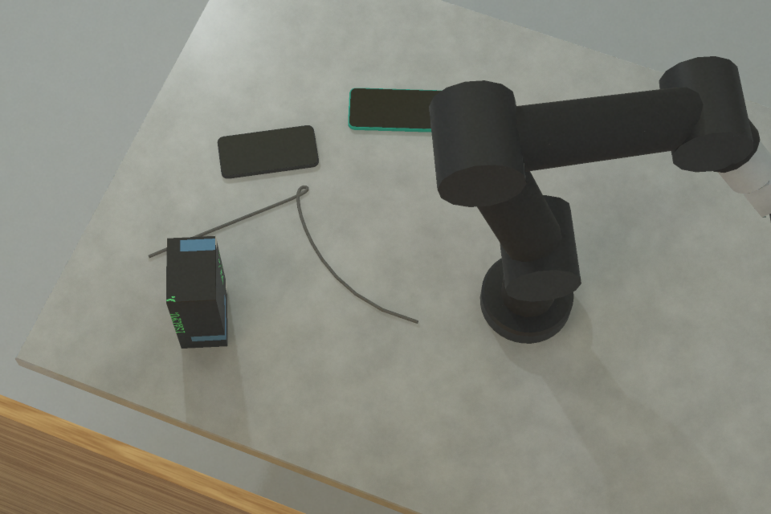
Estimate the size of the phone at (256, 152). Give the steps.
True size ≈ 14.6 cm
Edges: (219, 158), (316, 145)
Apparent size = √((316 - 219)² + (158 - 145)²) = 98 px
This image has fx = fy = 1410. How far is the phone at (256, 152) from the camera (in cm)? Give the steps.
Depth = focal length · true size / apparent size = 1410 · 14.6 / 98 = 210.1 cm
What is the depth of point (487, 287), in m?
1.979
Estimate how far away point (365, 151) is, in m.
2.111
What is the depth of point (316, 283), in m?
2.018
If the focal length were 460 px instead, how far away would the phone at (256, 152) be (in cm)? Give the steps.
Depth = focal length · true size / apparent size = 460 · 14.6 / 98 = 68.5 cm
